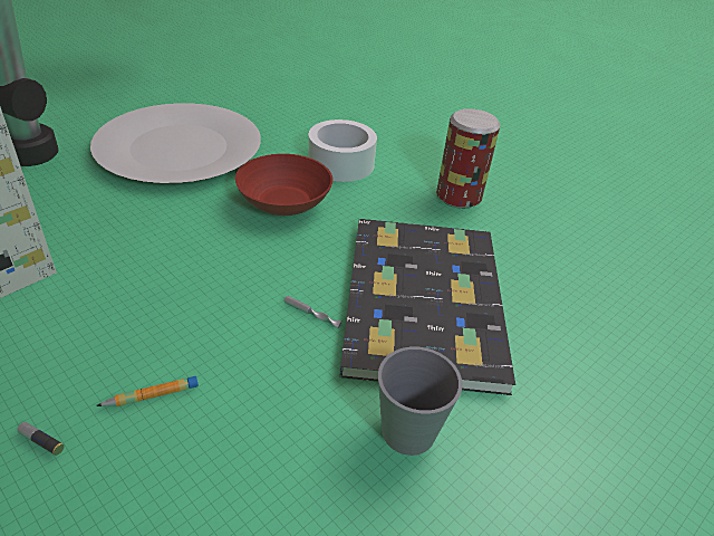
| measured depth of the bowl at pixel (283, 183) (cm) | 83.1 |
| less depth (the can at pixel (466, 158) vs the pen at pixel (151, 392)) | pen |
| measured depth of the spot at (607, 32) (cm) | 147.7 |
| distance camera to the spot at (79, 434) (cm) | 51.4 |
| the cup at pixel (417, 390) range from camera (cm) | 54.1 |
| the spot at (367, 286) → the cup at pixel (417, 390) length (cm) | 15.9 |
